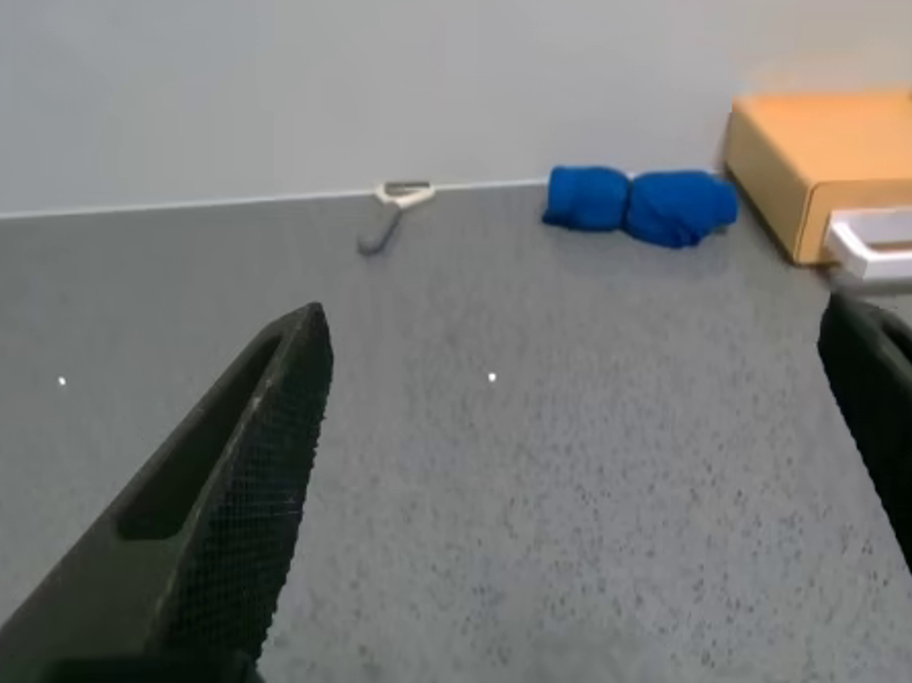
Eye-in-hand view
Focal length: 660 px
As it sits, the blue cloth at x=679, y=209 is 46mm tall.
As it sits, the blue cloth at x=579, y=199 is 50mm tall.
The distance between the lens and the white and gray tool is 688mm.
